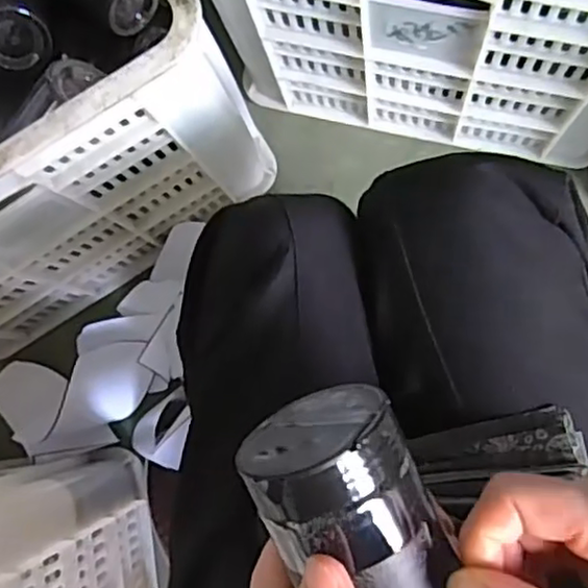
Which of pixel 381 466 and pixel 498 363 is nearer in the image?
pixel 381 466

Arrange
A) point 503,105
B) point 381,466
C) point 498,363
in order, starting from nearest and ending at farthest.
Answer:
point 381,466 → point 498,363 → point 503,105

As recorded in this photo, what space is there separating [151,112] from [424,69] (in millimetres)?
258

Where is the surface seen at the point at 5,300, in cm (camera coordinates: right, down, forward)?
(-28.6, 0.7, 69.5)

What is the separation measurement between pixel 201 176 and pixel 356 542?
1.624ft

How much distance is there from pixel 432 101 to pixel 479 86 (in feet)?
0.231

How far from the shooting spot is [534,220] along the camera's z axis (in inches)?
16.64

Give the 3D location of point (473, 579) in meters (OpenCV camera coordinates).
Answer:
(0.066, 0.104, 0.252)

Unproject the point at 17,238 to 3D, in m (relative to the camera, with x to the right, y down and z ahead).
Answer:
(-0.232, -0.047, 0.588)

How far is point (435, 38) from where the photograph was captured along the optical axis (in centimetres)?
55.6

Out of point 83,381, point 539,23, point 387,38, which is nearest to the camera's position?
point 539,23

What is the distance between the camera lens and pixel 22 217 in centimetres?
55.8

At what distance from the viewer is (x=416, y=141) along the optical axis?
776mm

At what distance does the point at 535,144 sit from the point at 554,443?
44.4 cm

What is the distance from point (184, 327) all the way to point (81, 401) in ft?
0.979

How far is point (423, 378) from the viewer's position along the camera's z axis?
1.402ft

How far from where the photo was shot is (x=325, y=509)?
260 mm

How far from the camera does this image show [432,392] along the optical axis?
423mm

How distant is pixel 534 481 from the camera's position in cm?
25.5

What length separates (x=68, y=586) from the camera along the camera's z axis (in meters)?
0.588

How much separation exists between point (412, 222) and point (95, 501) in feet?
1.432

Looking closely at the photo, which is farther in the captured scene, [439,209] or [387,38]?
[387,38]

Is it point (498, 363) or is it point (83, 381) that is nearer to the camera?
point (498, 363)
